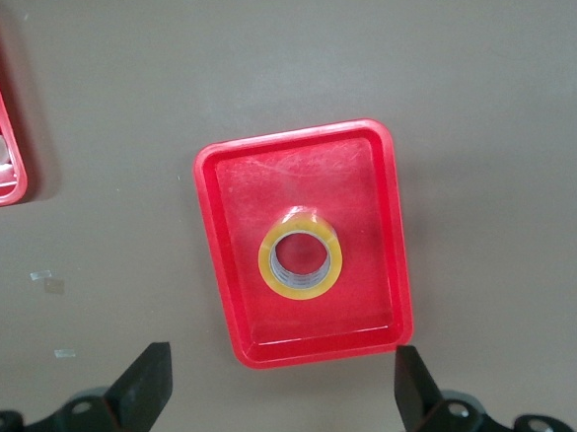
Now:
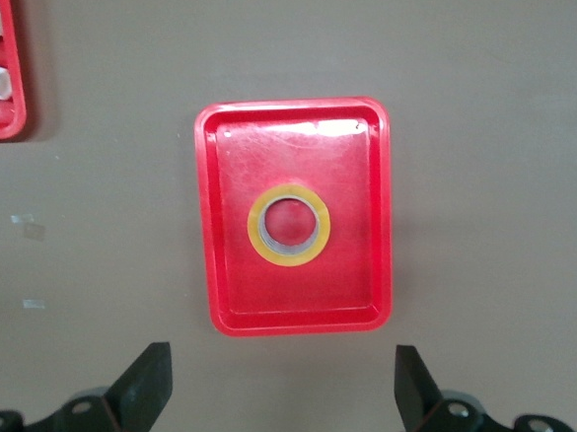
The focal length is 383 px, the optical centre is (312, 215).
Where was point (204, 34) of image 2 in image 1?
[191, 71]
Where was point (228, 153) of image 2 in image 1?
[230, 190]
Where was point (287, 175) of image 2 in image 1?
[293, 205]
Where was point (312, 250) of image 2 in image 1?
[326, 281]
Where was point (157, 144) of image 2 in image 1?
[159, 189]
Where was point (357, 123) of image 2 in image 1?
[359, 144]
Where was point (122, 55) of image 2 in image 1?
[112, 104]
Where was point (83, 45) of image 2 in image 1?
[72, 99]
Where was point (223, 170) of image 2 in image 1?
[228, 207]
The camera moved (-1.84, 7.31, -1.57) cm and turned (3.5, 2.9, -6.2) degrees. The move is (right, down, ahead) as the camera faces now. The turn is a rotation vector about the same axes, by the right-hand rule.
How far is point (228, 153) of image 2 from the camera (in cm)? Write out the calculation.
Match in image 1: (230, 190)
Lens distortion: small
Corrected for the turn = (230, 190) rotated by (-3.5, -2.9, 6.2) degrees = (212, 203)
Shift in y = 203 - 153 = 50 px
Pixels from centre = 203 - 215 = -12 px
Depth = (focal length * move down - pixels from centre * move ahead) / shift = (383 * 7.31 - (-12) * (-1.57)) / 50 = (2799.73 - 18.84) / 50 = 2780.89 / 50 = 55.6 cm
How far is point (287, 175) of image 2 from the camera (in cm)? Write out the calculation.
Match in image 1: (293, 205)
Lens distortion: small
Corrected for the turn = (293, 205) rotated by (-3.5, -2.9, 6.2) degrees = (273, 225)
Shift in y = 225 - 175 = 50 px
Pixels from centre = 225 - 215 = 10 px
Depth = (focal length * move down - pixels from centre * move ahead) / shift = (383 * 7.31 - 10 * (-1.57)) / 50 = (2799.73 - (-15.7)) / 50 = 2815.43 / 50 = 56.3 cm
